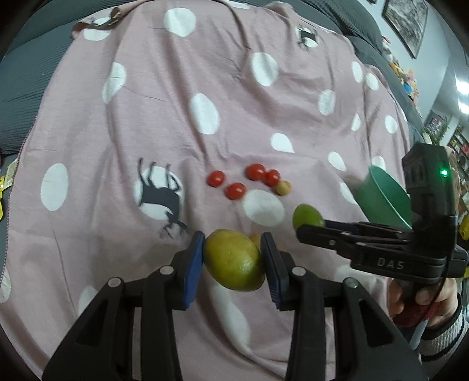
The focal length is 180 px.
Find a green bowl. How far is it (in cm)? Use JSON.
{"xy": [381, 199], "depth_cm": 25.6}
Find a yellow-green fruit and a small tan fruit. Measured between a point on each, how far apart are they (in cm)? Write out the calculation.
Yellow-green fruit: pixel (232, 257), depth ≈ 9.6 cm
Small tan fruit: pixel (284, 187), depth ≈ 29.3 cm
Gap across the image ≈ 9.5 cm
Depth gap = 29.3 - 9.6 = 19.7 cm
Distance = √(gap across the image² + depth gap²) = √(9.5² + 19.7²) = 21.9 cm
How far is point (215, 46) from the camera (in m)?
0.247
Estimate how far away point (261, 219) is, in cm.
26.0
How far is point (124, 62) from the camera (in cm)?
18.3
